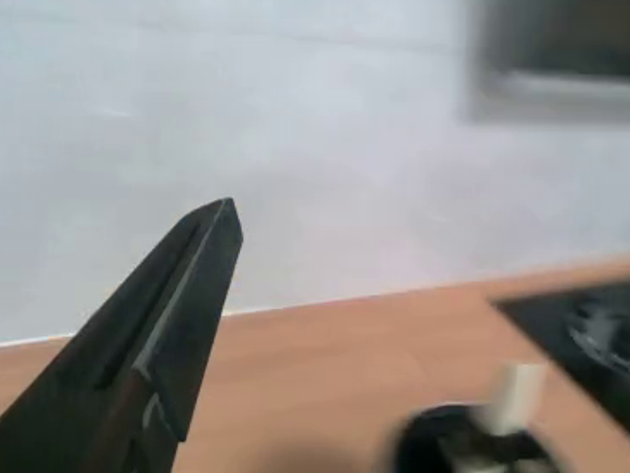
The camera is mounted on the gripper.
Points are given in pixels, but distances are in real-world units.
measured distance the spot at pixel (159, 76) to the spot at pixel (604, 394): 74.5 cm
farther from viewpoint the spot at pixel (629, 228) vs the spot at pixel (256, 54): the spot at pixel (629, 228)
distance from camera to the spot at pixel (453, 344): 84.4 cm
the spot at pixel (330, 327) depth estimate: 84.5 cm
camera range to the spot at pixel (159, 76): 69.8 cm
